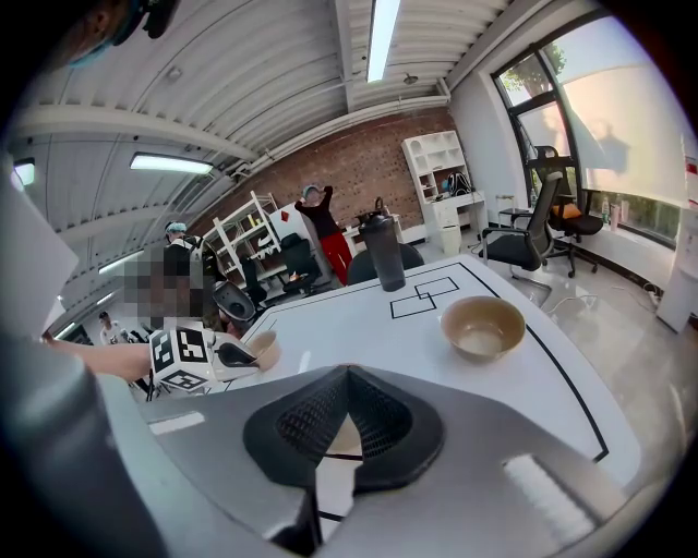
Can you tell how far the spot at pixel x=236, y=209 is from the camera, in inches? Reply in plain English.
Relative to the camera, the spot at pixel x=236, y=209 sits at a depth of 118.0 in.
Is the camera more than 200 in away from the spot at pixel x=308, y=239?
No
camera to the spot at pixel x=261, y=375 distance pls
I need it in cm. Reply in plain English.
Seen from the camera, the spot at pixel x=261, y=375 lies at a depth of 32.7 cm.
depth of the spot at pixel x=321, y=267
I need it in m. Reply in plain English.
Relative to the camera, the spot at pixel x=321, y=267 sits at a depth of 2.737 m.
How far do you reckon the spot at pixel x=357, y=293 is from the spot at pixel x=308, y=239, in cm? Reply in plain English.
From the spot at pixel x=357, y=293 to the spot at pixel x=308, y=239 it is 223.9 cm.
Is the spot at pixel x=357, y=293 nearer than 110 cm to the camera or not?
Yes
